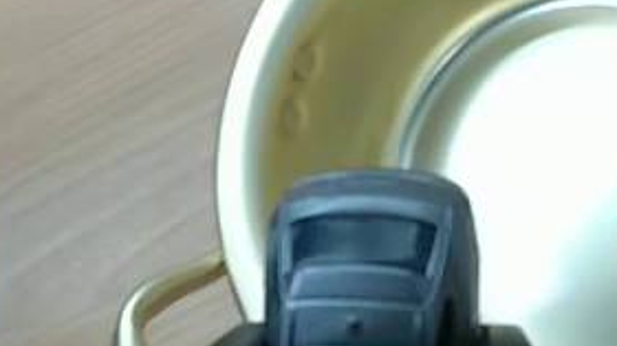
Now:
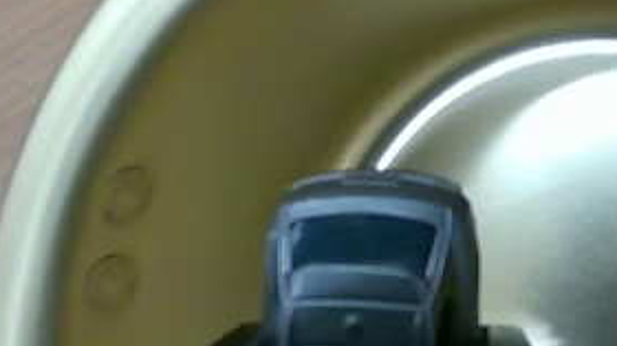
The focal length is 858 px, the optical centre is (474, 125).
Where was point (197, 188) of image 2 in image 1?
[335, 73]
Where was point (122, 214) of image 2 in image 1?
[298, 79]
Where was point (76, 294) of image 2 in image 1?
[271, 124]
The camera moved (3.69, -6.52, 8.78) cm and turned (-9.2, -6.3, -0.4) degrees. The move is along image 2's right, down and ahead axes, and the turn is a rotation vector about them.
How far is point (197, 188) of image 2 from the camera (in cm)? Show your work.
Match in image 1: (335, 73)
Lens distortion: small
Without the rotation = (335, 73) rotated by (9.2, 6.3, 0.4) degrees = (429, -67)
Parallax in y = -67 - 188 = -255 px
Pixels from centre = -67 - 125 = -192 px
Depth = (focal length * move down - pixels from centre * move ahead) / parallax = (858 * (-6.52) - (-192) * 8.78) / (-255) = (-5594.16 - (-1685.76)) / (-255) = -3908.4 / (-255) = 15.3 cm
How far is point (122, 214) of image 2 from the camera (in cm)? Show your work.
Match in image 1: (298, 79)
Lens distortion: small
Without the rotation = (298, 79) rotated by (9.2, 6.3, 0.4) degrees = (393, -61)
Parallax in y = -61 - 214 = -275 px
Pixels from centre = -61 - 125 = -186 px
Depth = (focal length * move down - pixels from centre * move ahead) / parallax = (858 * (-6.52) - (-186) * 8.78) / (-275) = (-5594.16 - (-1633.08)) / (-275) = -3961.08 / (-275) = 14.4 cm
